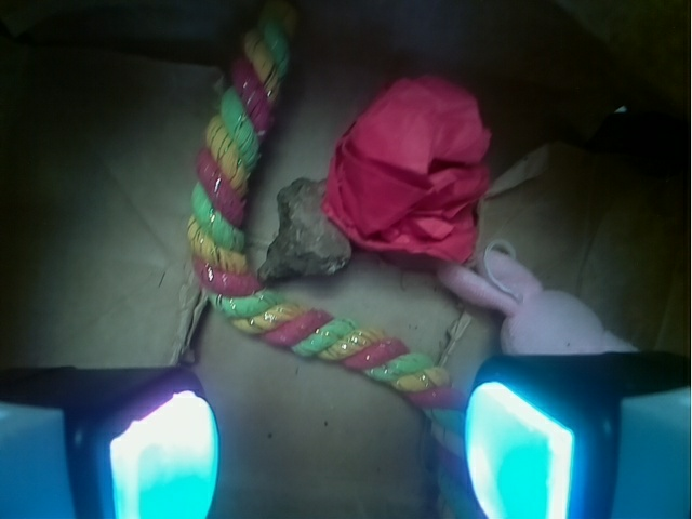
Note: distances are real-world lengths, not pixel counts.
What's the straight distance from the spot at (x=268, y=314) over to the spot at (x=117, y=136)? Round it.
Around 9 centimeters, point to point.
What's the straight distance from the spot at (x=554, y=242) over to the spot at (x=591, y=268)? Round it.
Around 2 centimeters, point to point.
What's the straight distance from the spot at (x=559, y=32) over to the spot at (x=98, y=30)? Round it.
Around 16 centimeters, point to point.
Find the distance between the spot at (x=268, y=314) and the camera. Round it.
Around 13 centimeters.
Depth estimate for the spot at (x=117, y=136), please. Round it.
It's about 13 centimeters away.
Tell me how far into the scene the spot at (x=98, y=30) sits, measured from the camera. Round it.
About 12 centimeters.
